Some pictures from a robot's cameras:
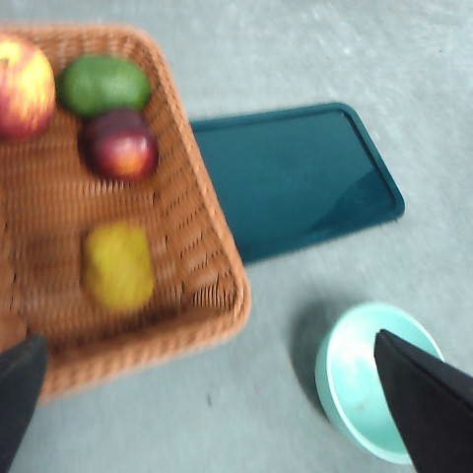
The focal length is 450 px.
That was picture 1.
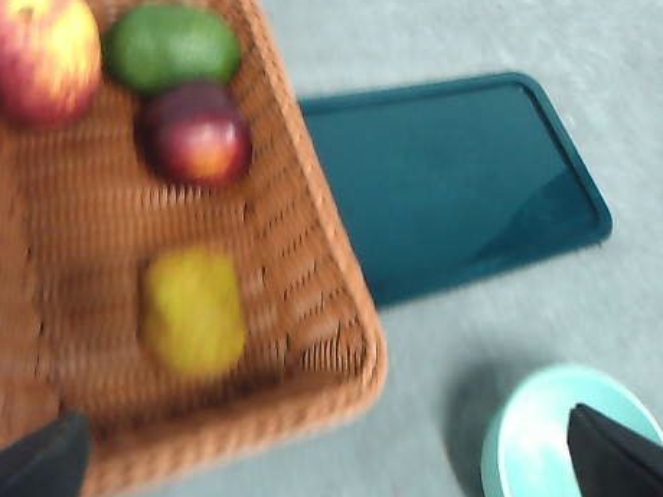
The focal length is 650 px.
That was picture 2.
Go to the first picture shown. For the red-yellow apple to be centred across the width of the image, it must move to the right.
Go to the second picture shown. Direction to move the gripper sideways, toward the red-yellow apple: left.
